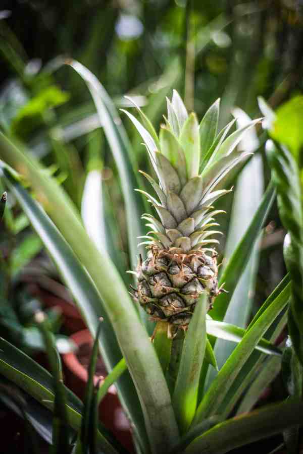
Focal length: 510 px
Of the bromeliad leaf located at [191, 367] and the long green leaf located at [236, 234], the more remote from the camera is the long green leaf.
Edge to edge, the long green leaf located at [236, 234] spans 3.5 centimetres.
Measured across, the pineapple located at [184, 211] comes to 7.0 centimetres.
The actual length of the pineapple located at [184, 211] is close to 21.6 centimetres.
